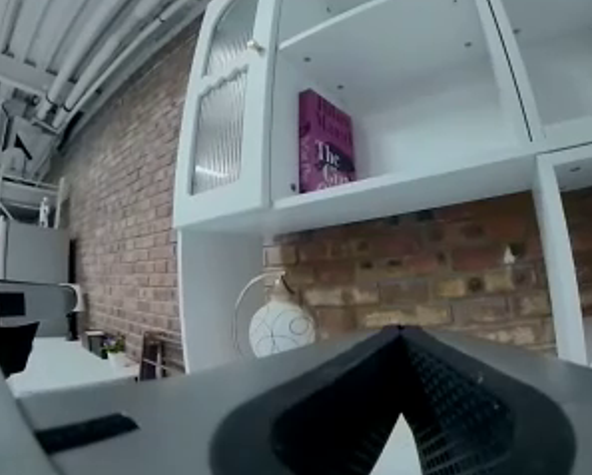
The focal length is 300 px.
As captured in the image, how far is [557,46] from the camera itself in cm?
37.7

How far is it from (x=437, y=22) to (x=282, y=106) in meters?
0.340

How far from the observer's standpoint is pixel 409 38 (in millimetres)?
480

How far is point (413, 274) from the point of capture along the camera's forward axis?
2.196ft

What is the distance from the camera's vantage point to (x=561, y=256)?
0.789 feet

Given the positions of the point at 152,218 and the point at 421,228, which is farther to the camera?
the point at 152,218

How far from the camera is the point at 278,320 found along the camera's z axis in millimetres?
614

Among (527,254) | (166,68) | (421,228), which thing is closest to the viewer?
(527,254)

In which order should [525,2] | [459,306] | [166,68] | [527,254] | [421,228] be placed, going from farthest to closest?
1. [166,68]
2. [421,228]
3. [459,306]
4. [527,254]
5. [525,2]

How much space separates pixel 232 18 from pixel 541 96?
76.3 centimetres

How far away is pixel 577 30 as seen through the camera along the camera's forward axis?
34.0 centimetres

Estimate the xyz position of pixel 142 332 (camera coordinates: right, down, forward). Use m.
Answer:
(-0.768, 0.470, 1.539)

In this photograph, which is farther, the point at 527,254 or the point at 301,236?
the point at 301,236

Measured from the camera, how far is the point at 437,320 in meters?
0.629

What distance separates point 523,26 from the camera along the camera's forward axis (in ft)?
1.242

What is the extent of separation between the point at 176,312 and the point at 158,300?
167mm

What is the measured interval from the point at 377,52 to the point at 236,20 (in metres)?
0.385

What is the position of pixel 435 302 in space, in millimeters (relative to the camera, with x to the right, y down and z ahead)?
(302, 156, 633)

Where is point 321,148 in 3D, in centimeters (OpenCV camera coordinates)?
(4.7, -17.8, 60.0)

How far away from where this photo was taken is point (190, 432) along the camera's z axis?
0.060m

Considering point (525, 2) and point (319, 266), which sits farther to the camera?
point (319, 266)

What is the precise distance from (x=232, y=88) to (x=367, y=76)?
30.5 cm

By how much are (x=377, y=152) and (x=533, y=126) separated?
0.418 meters
